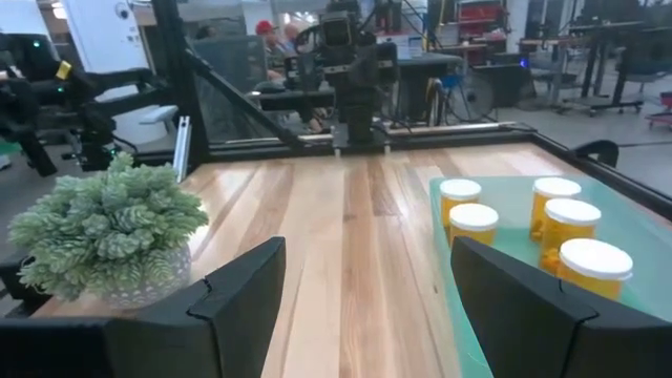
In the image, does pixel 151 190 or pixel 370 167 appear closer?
pixel 151 190

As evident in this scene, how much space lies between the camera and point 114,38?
10.280 feet

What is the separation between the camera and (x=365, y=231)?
1.490 feet

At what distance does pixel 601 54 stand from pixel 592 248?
173.74 inches

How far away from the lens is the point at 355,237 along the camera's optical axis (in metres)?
0.44

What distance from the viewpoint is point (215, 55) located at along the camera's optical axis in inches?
69.02

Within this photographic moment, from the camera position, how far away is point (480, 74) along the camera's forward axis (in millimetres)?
3294

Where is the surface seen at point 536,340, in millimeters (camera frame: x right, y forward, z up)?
(40, 68, -30)

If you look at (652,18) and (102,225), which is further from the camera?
(652,18)

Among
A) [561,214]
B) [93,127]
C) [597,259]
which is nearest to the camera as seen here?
[597,259]

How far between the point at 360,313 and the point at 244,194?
34.5 cm

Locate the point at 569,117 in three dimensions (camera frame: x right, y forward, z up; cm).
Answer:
(243.3, 351.7, 76.6)

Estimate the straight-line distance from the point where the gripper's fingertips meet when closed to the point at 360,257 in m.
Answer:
0.30

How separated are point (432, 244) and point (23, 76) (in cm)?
77.0

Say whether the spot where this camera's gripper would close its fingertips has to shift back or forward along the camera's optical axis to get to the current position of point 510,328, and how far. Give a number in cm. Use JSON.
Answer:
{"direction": "back", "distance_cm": 3.4}

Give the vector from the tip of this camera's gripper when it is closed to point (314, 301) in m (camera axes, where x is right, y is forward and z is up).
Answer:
(-0.032, 0.233, -0.093)

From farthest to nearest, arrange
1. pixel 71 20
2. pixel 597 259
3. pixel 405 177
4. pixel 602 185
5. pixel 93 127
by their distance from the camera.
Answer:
1. pixel 71 20
2. pixel 93 127
3. pixel 405 177
4. pixel 602 185
5. pixel 597 259

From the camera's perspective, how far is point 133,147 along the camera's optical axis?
0.81 m

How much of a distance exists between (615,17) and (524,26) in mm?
807

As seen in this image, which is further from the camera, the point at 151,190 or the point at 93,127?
the point at 93,127

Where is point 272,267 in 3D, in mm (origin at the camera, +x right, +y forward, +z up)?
(-17, 89, -20)

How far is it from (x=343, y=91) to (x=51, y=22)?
3923 mm

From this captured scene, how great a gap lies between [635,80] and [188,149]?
450.1 cm

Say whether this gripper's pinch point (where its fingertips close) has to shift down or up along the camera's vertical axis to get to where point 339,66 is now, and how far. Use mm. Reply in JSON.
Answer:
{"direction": "up", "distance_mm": 222}

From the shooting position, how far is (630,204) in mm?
474

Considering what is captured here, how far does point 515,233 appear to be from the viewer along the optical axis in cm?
41.9

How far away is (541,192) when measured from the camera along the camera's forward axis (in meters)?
0.38
